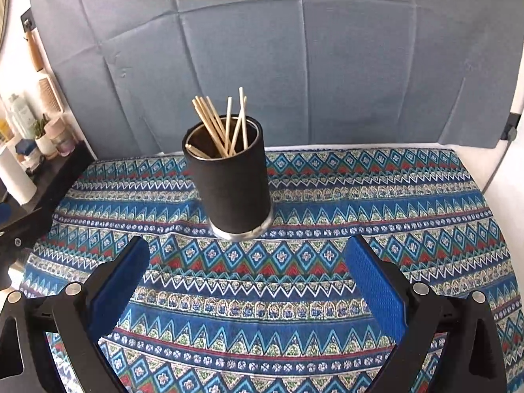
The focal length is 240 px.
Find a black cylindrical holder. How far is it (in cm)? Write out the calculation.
Pixel: (232, 185)
Edge pixels: (194, 185), (267, 175)
Size in pixels = sqrt((267 - 194)^2 + (185 - 175)^2) = 74 px
Actual size ≈ 10.2 cm
Distance from the camera = focal length * actual size / size in pixels = 240 * 10.2 / 74 = 33.1 cm
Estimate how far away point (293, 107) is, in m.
0.460
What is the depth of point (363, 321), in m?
0.251
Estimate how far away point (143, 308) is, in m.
0.306
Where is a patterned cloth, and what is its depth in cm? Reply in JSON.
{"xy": [263, 328], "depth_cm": 27.3}
